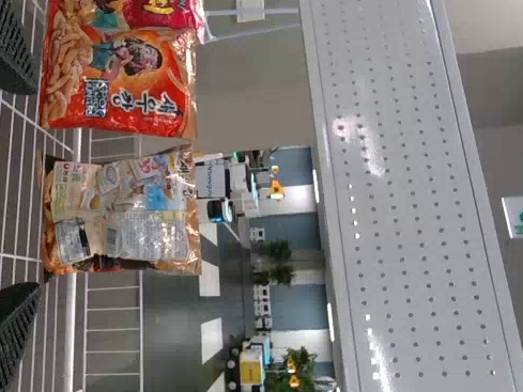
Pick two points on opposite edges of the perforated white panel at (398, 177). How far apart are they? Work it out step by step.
True size ≈ 19.9 cm
Edges: (321, 195), (479, 160)
Size in the image = √((479 - 321)² + (195 - 160)²) = 162 px
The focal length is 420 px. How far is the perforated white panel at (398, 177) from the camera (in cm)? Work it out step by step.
Distance from the camera = focal length × true size / size in the image = 420 × 19.9 / 162 = 51.6 cm
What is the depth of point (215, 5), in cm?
182.9
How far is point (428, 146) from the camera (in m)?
0.533
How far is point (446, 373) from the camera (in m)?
0.470
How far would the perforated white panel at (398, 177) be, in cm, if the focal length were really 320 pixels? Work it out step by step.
Distance from the camera = focal length × true size / size in the image = 320 × 19.9 / 162 = 39.3 cm
